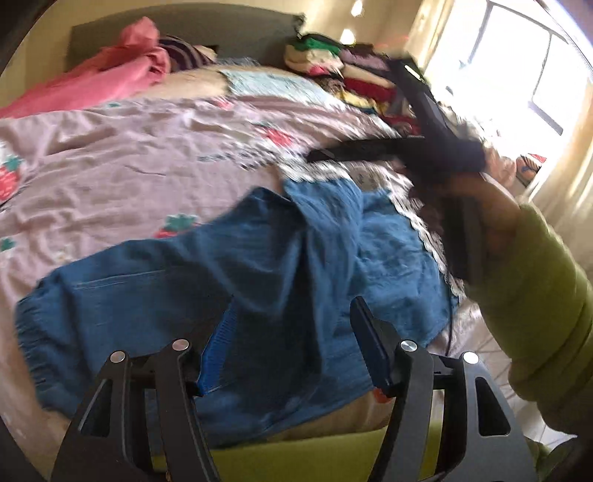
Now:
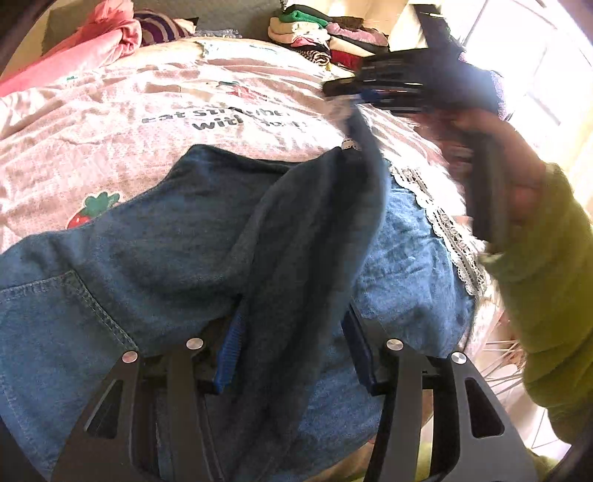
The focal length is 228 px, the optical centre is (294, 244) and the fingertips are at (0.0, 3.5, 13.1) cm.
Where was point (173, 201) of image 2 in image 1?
[243, 225]
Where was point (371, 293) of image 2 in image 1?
[373, 287]
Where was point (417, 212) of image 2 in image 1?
[411, 233]
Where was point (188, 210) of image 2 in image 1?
[254, 232]
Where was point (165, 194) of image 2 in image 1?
[235, 220]
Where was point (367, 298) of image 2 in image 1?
[370, 290]
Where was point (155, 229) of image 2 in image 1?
[235, 243]
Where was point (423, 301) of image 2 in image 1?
[411, 295]
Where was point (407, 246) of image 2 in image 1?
[400, 257]
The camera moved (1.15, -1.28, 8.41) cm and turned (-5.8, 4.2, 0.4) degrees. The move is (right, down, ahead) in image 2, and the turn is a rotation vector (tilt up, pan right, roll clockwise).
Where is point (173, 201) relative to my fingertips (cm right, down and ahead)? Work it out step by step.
Same point in image 1: (243, 225)
Lens distortion: too large to triangulate
Estimated depth ≈ 13.1 cm
Right of the camera ≈ -7.8 cm
Down from the camera ≈ -2.8 cm
Offset = (right, down, depth) - fingertips = (-7.8, -2.8, 13.1) - (0.0, 3.5, 13.1) = (-7.8, -6.3, 0.0) cm
Between the fingers? no
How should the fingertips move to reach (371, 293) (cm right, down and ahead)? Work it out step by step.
Same point in image 1: (373, 287)
Lens distortion: small
With the camera's turn undone = (373, 287) rotated by (5.8, -4.2, -0.4) degrees = (354, 262)
Parallax in y = 262 - 293 = -31 px
Pixels from centre = 262 - 244 = 18 px
Depth = (focal length * move down - pixels from centre * move ahead) / parallax = (228 * (-1.28) - 18 * 8.41) / (-31) = (-291.84 - 151.38) / (-31) = -443.22 / (-31) = 14.3 cm
Right of the camera ≈ 5.1 cm
Down from the camera ≈ 3.2 cm
Offset = (right, down, depth) - fingertips = (5.1, 3.2, 14.3) - (0.0, 3.5, 13.1) = (5.1, -0.3, 1.2) cm
Between the fingers? no
